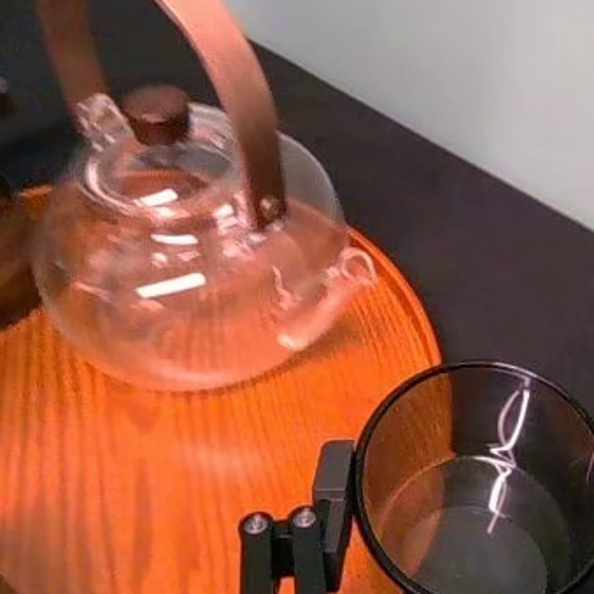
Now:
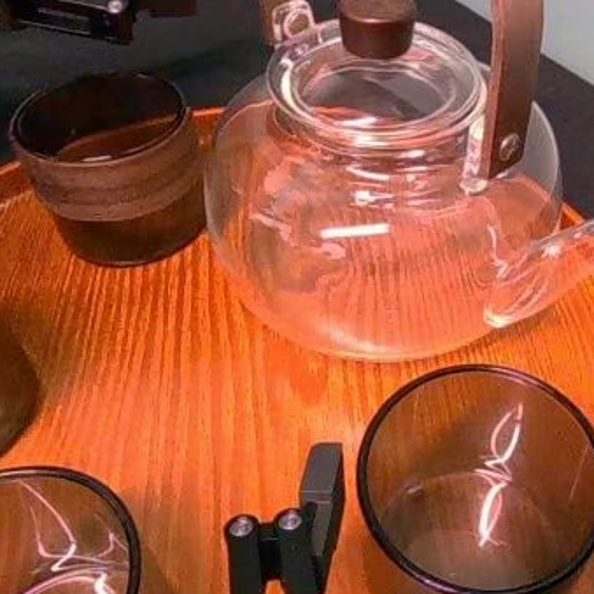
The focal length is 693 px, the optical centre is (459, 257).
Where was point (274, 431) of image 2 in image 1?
[115, 460]
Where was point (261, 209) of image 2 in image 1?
[84, 279]
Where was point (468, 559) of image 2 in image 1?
hidden
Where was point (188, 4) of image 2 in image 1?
[4, 109]
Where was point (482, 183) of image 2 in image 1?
[259, 237]
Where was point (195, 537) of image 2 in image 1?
[48, 555]
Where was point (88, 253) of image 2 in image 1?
out of view
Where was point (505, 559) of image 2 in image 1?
hidden
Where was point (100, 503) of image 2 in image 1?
out of view
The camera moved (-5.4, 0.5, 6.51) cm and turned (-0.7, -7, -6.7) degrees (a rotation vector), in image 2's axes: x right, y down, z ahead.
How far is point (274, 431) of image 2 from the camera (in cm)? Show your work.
Match in image 1: (115, 460)
Lens distortion: small
Corrected for the turn = (115, 460) rotated by (0.7, 7, 6.7) degrees = (196, 406)
Shift in x = 196 - 274 = -78 px
Pixels from centre = 196 - 459 = -263 px
Depth = (focal length * move right - pixels from centre * move ahead) / shift = (693 * (-5.4) - (-263) * 6.51) / (-78) = (-3742.2 - (-1712.13)) / (-78) = -2030.07 / (-78) = 26.0 cm
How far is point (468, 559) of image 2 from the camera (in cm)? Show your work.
Match in image 1: hidden, so can't triangulate
Depth ~ 19.7 cm
